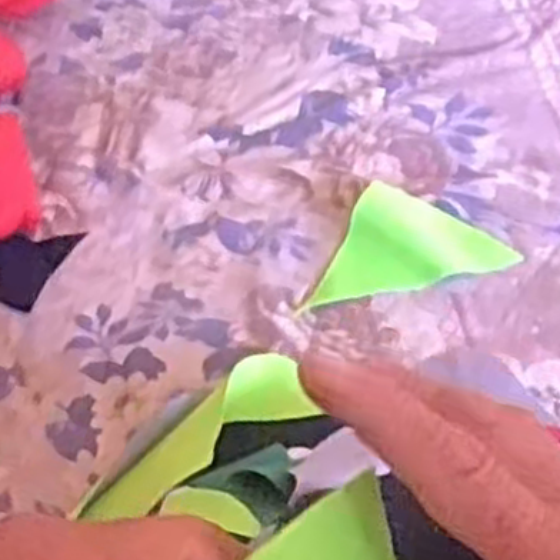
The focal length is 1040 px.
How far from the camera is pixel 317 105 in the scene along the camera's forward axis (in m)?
1.041

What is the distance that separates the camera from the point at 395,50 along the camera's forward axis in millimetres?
1116

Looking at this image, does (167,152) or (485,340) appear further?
(167,152)

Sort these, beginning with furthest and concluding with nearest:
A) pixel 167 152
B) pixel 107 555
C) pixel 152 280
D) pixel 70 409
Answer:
pixel 167 152
pixel 152 280
pixel 70 409
pixel 107 555

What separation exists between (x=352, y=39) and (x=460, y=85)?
5.45 inches

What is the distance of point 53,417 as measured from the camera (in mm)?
772

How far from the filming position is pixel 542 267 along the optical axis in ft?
2.925

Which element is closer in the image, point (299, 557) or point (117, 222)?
point (299, 557)

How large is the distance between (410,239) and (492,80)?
0.273 meters

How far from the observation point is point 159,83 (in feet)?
3.530

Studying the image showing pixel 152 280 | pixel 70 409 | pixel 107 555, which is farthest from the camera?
pixel 152 280

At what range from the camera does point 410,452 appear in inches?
10.02

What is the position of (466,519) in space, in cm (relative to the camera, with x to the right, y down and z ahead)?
(4.4, 5.7, 25.1)

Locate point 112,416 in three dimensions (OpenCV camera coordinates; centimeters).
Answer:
(-12.5, 10.2, 77.0)

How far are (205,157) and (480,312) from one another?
30.4cm

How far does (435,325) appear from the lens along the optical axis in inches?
33.32

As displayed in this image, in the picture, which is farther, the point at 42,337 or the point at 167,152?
the point at 167,152

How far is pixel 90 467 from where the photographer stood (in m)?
0.745

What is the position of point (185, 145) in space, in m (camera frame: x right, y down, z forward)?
(-0.092, -0.131, 0.999)

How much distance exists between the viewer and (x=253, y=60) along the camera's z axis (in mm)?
1111

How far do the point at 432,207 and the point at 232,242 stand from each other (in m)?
0.174

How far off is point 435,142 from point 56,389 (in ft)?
1.459

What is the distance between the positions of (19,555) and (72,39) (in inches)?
37.21
